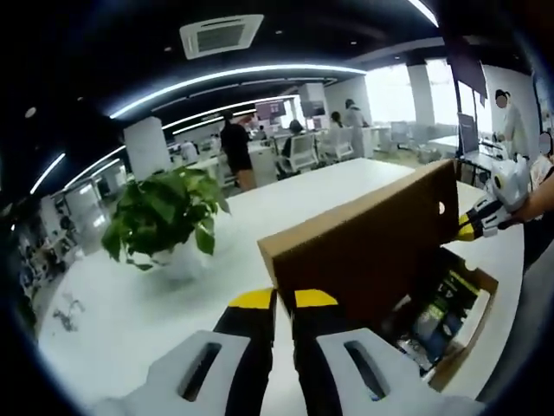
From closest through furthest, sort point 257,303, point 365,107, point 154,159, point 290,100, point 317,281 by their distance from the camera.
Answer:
point 257,303
point 317,281
point 154,159
point 365,107
point 290,100

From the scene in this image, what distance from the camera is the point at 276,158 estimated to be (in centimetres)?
301.7

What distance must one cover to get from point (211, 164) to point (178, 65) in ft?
7.697

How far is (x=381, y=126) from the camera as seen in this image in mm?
4078

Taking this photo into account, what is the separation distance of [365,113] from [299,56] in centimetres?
272.5

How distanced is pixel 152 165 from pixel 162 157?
360 millimetres

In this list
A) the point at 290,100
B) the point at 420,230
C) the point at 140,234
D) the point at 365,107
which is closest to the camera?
the point at 420,230

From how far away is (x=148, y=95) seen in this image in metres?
2.525

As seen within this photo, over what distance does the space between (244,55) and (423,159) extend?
402.7 centimetres

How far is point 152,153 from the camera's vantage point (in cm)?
404.7

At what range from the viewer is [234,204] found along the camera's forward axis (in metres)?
0.877

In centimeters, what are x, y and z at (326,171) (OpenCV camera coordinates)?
(26.3, -21.6, 109.0)

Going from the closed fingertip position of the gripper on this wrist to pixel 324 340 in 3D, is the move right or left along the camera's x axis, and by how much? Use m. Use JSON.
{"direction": "right", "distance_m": 0.018}

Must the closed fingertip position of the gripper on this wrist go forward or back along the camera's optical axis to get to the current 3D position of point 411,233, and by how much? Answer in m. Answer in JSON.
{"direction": "forward", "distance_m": 0.068}

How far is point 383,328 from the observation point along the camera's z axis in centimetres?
18.4

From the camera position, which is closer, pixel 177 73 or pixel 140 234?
pixel 140 234

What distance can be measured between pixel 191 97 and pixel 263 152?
326.0cm

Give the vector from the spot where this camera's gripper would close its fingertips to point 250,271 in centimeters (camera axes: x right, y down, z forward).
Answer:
(-8.2, 11.5, 31.5)

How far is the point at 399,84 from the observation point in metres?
3.431

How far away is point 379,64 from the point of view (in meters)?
3.540

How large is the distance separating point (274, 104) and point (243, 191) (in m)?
1.785

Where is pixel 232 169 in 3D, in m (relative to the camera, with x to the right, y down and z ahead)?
(-0.802, -0.576, 2.742)

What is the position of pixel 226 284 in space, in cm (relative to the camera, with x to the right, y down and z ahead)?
(-14.2, 19.3, 40.7)

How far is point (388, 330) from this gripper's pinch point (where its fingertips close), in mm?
197

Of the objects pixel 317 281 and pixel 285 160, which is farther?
pixel 285 160

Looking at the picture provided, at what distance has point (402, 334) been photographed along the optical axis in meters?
0.172

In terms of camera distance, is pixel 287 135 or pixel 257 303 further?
pixel 287 135
